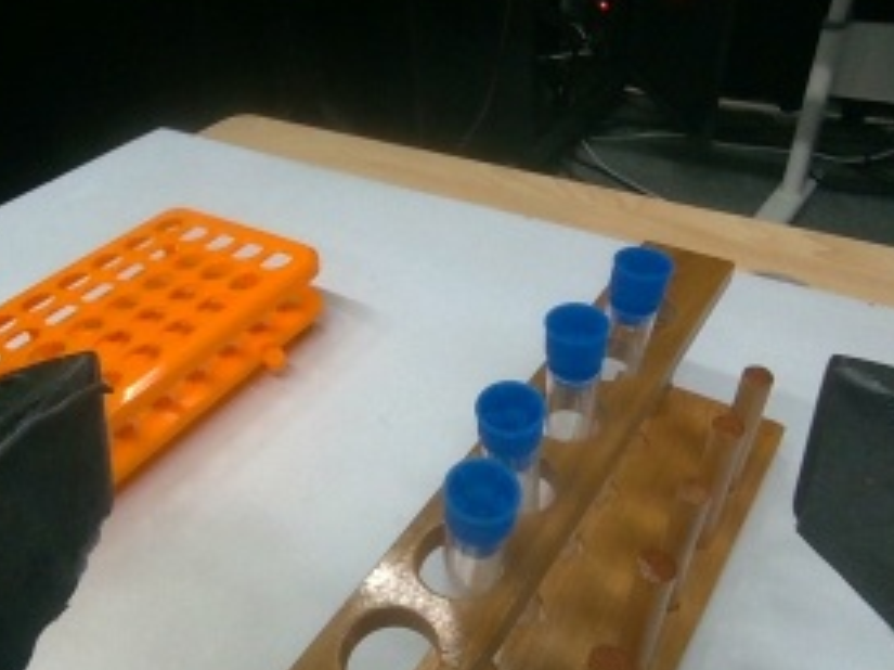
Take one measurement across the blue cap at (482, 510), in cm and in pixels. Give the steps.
Physical size ≈ 2.0 cm
Endpoints: (482, 460), (482, 554)
Size in pixels = 554 - 460 = 94 px
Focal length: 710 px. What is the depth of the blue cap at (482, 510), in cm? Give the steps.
Depth = focal length × physical size / size in pixels = 710 × 2.0 / 94 = 15.1 cm
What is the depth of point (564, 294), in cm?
40.3
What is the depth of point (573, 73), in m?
1.839
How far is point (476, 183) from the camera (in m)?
0.566
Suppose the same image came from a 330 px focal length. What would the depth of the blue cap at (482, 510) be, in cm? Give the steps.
Depth = focal length × physical size / size in pixels = 330 × 2.0 / 94 = 7.0 cm
